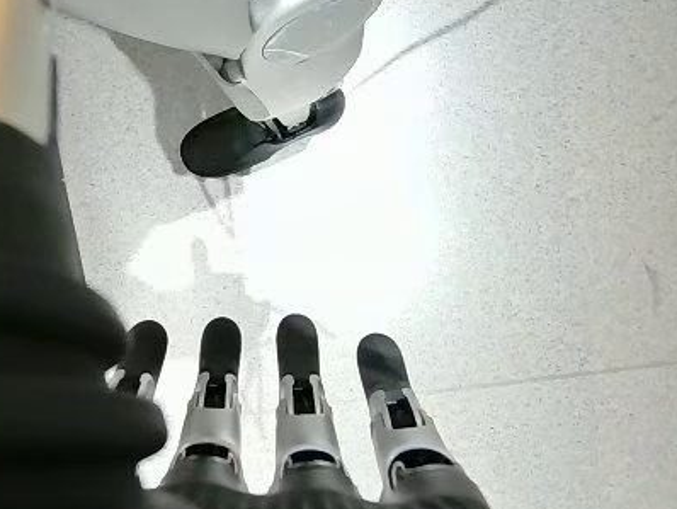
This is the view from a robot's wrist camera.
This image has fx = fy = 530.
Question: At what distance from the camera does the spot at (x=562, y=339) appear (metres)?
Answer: From the viewpoint of this photo, the spot at (x=562, y=339) is 0.643 m away.

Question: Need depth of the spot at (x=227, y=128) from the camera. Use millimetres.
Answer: The spot at (x=227, y=128) appears at a camera distance of 542 mm.

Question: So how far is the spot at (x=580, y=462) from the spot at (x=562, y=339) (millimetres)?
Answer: distance from the spot at (x=580, y=462) to the spot at (x=562, y=339) is roughly 135 mm

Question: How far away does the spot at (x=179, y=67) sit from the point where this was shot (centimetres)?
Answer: Looking through the camera, the spot at (x=179, y=67) is about 55.7 cm away.

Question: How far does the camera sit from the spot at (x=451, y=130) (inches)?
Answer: The depth of the spot at (x=451, y=130) is 23.8 in.

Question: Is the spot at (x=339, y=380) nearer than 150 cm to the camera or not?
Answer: yes

